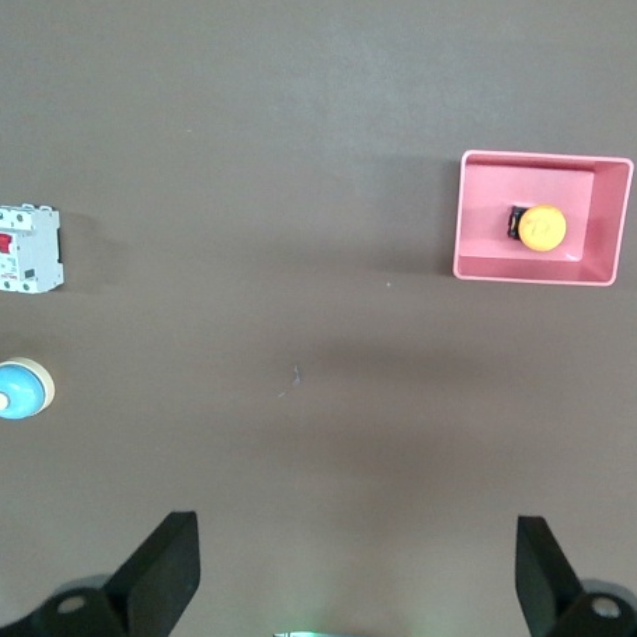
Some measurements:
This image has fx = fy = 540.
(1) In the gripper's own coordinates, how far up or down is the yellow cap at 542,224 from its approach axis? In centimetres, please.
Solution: 11.5cm up
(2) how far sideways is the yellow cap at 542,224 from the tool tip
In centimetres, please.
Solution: 13.4cm right
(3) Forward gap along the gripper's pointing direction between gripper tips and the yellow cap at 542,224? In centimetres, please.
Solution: approx. 30.1cm
